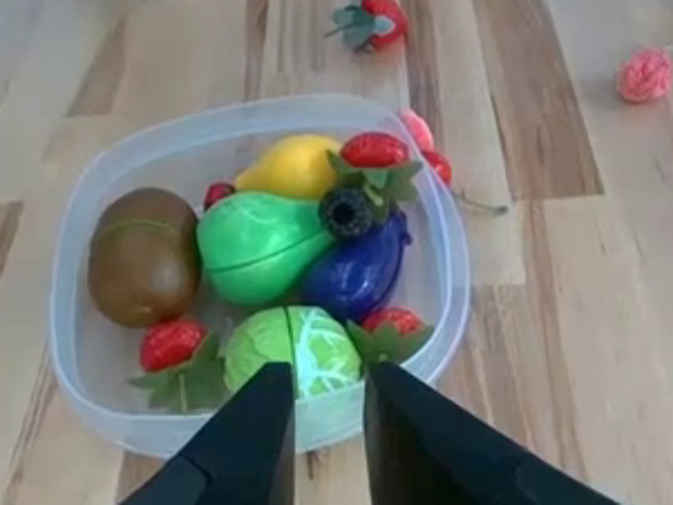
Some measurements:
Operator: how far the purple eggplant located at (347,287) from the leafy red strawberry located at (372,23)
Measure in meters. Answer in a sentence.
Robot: In the real scene, the purple eggplant located at (347,287) and the leafy red strawberry located at (372,23) are separated by 0.210 meters, point to point.
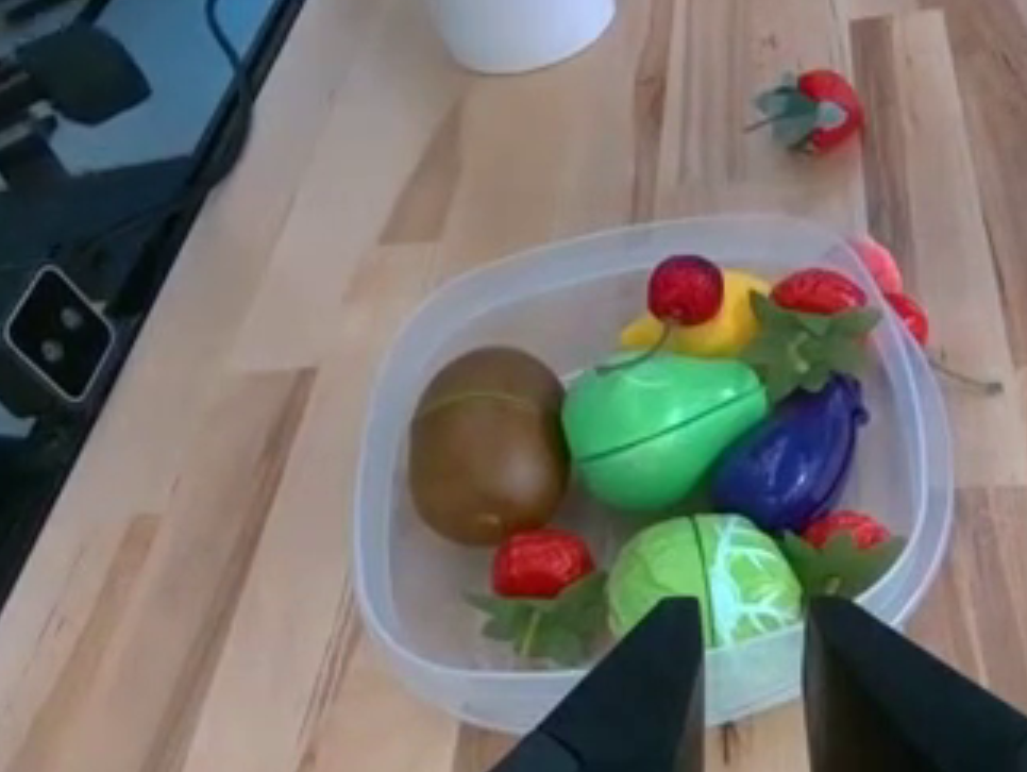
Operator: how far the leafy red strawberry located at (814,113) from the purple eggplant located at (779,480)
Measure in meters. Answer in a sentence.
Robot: In the real scene, the leafy red strawberry located at (814,113) and the purple eggplant located at (779,480) are separated by 0.207 meters, point to point.
